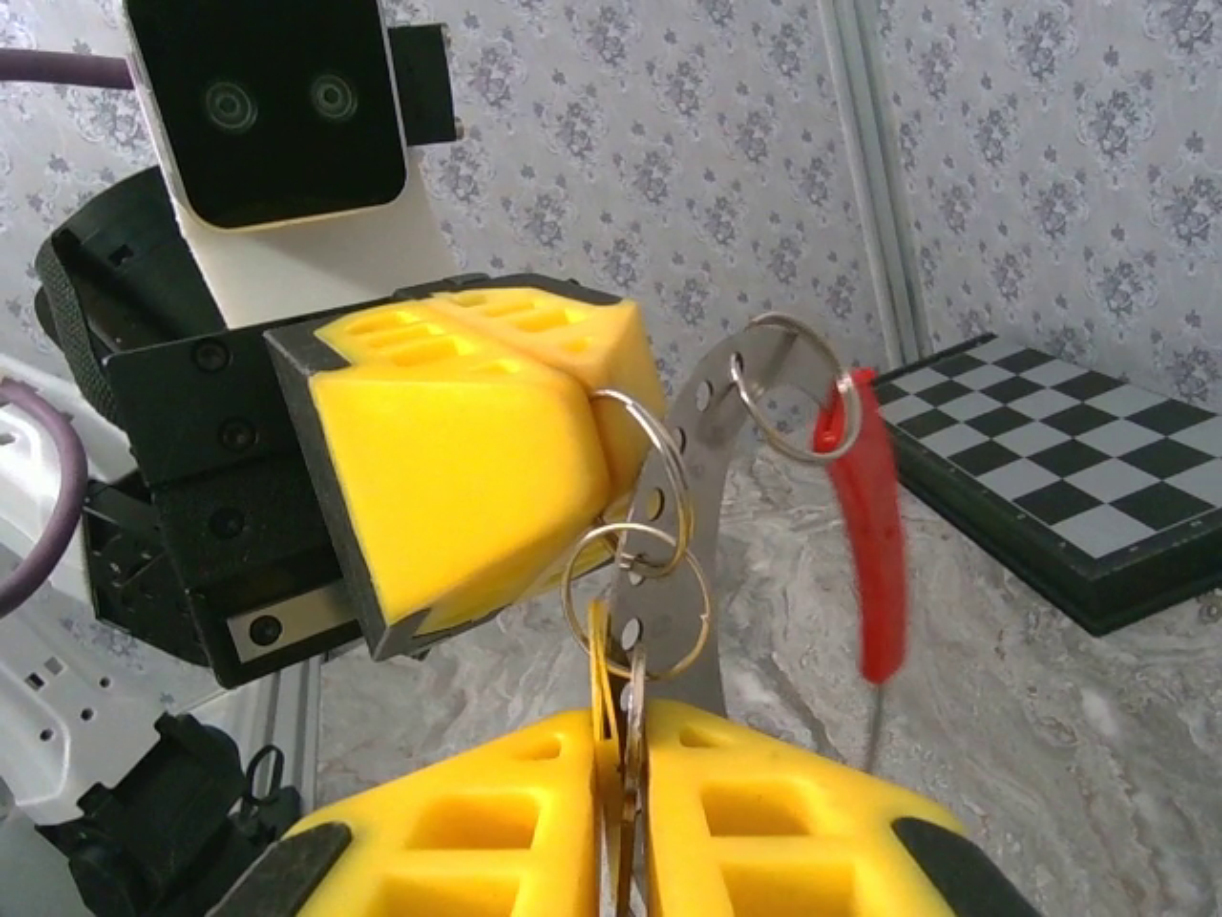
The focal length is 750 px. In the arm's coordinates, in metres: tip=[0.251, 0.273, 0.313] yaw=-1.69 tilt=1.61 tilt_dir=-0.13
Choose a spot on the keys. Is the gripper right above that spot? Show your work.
Keys: at (600, 665)
Where the gripper would land: (621, 741)
Gap right in the image ≈ 0.001 m
Gap up in the image ≈ -0.001 m
Image right, in the arm's axes = (cos(yaw), sin(yaw)) = (cos(-1.69), sin(-1.69)) = (-0.119, -0.993)
Image up, in the arm's axes = (-sin(yaw), cos(yaw)) = (0.993, -0.119)
Move = gap right × image right + gap up × image up = 0.001 × (-0.119, -0.993) + (-0.001) × (0.993, -0.119) = (-0.001, -0.001) m
Goal = tip + move = (0.251, 0.273) + (-0.001, -0.001) = (0.250, 0.272) m
Distance to move = √((-0.001)² + (-0.001)²) = 0.001 m
Lined up (within 0.02 m)? 0.001 < 0.02, so yes
